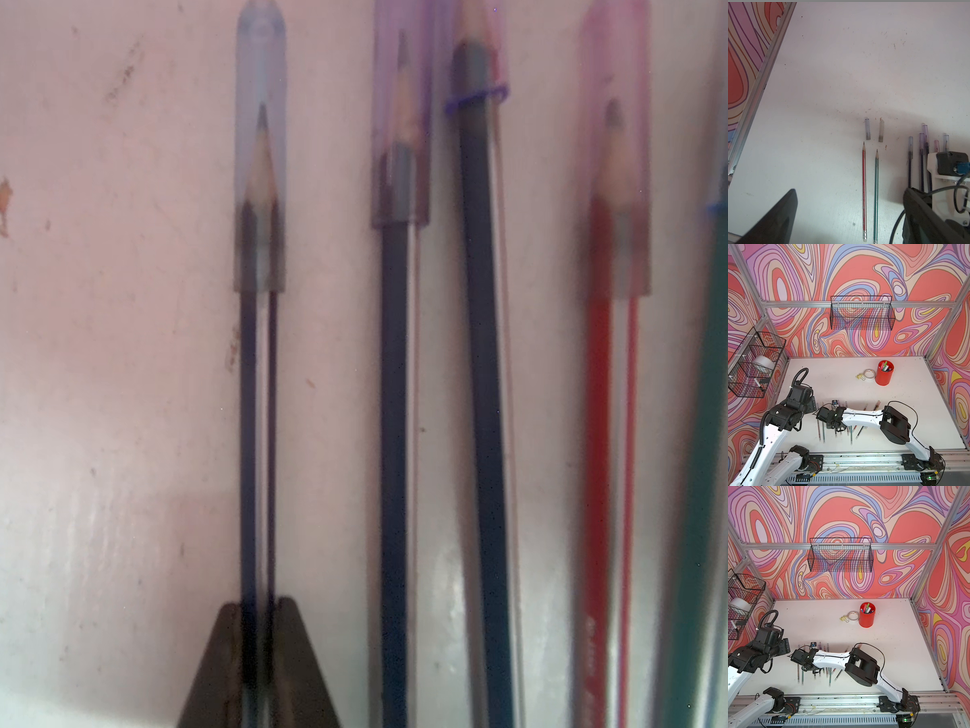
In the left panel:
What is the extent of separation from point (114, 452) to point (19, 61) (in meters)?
0.08

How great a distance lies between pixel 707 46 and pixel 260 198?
0.262 ft

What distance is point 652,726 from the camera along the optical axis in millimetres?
104

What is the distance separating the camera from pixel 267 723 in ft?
0.20

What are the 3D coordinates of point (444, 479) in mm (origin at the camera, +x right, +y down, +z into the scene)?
(15, 21, 96)

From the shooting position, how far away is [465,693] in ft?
0.33

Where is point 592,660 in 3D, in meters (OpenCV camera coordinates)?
(0.043, 0.054, 0.100)

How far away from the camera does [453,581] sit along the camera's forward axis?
98mm

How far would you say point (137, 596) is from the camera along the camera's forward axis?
91 mm

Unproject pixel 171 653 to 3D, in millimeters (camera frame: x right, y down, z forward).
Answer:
(-43, 60, 93)

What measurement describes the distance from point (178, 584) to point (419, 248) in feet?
0.27

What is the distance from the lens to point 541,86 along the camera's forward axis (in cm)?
9.0

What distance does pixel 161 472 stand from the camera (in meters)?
0.09

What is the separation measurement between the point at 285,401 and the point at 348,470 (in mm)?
18

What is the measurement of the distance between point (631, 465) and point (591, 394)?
1.5 centimetres

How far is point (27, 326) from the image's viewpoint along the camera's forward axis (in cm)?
8.3

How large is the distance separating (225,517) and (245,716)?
36mm

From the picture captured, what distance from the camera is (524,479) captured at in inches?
3.82
